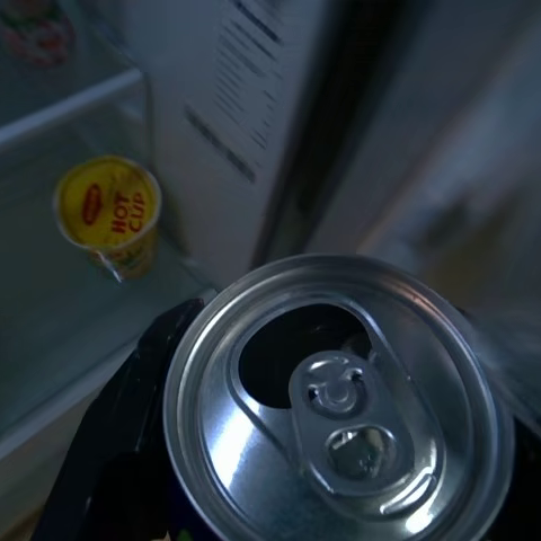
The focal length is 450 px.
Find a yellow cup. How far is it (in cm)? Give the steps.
Position in the image: (107, 213)
Edges: (68, 173), (156, 244)
Apparent span = sqrt((156 - 68)**2 + (244 - 173)**2) = 113 px
Real span ~ 9.8 cm
Depth = focal length * real span / apparent span = 450 * 9.8 / 113 = 39.0 cm
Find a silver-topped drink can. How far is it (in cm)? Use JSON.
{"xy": [336, 406], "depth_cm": 6.7}
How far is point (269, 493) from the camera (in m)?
0.064
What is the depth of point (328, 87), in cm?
21.5
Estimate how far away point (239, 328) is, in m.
0.077
